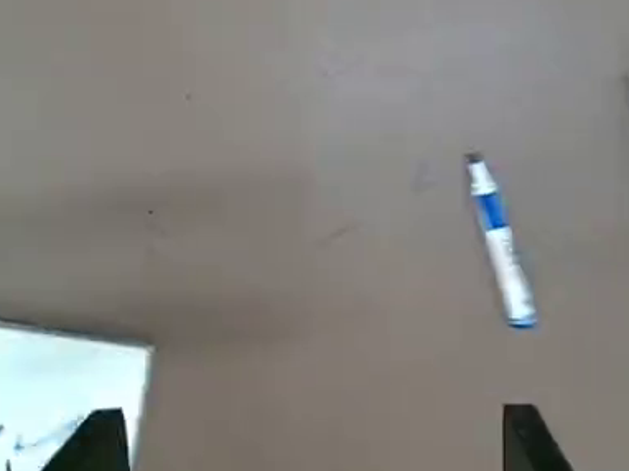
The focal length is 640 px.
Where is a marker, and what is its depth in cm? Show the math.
Position in the image: (521, 310)
Opposite edges: (475, 154), (525, 326)
Size in the image = sqrt((525 - 475)^2 + (326 - 154)^2) = 179 px
True size ≈ 13.7 cm
Distance = focal length * true size / size in the image = 640 * 13.7 / 179 = 49.0 cm
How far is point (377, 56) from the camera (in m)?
0.459
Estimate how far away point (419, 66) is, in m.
0.463
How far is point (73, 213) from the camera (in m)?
0.447
